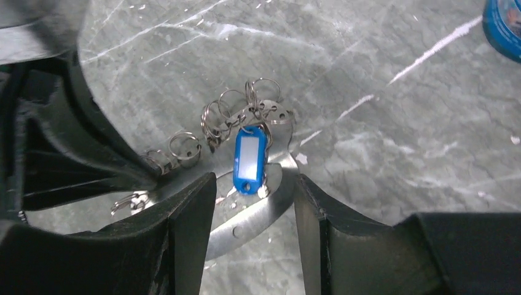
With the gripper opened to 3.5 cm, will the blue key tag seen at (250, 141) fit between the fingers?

Yes

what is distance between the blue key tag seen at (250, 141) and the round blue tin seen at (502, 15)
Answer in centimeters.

Measured point to point, the blue key tag seen at (250, 141) and the round blue tin seen at (502, 15) are 16.0 cm apart.

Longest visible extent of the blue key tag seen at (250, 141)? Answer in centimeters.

Tip to tip, the blue key tag seen at (250, 141) measures about 4.9 cm.

